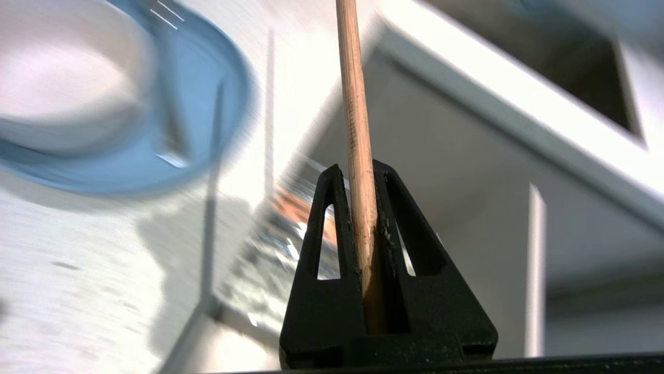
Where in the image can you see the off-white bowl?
[73, 93]

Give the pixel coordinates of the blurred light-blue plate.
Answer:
(218,104)

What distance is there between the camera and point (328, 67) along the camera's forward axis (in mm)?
376

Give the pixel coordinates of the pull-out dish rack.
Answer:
(477, 208)
